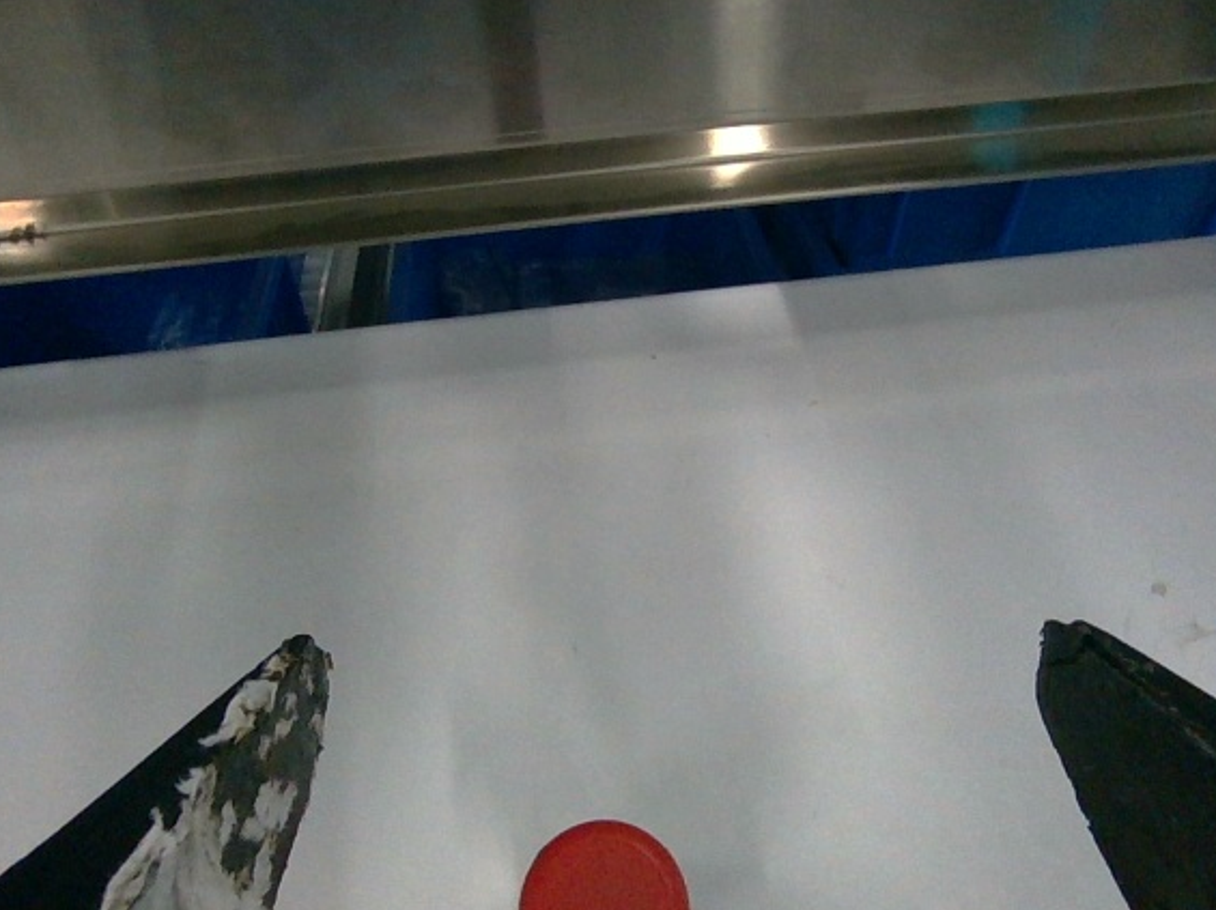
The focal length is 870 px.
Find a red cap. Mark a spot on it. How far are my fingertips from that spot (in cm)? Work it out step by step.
Where the fingertips would meet: at (686, 662), depth ≈ 10.0 cm
Red cap: at (605, 900), depth ≈ 18.9 cm
Ahead = object depth − fingertip depth = 18.9 − 10.0 = 8.9 cm
Right of the fingertips ≈ -1.0 cm
Down from the fingertips ≈ 7.2 cm
Distance = √(ahead² + right² + down²) = √(8.9² + (-1.0)² + 7.2²) = 11.5 cm
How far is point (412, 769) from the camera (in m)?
0.282
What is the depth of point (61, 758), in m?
0.286
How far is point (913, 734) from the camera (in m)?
0.285
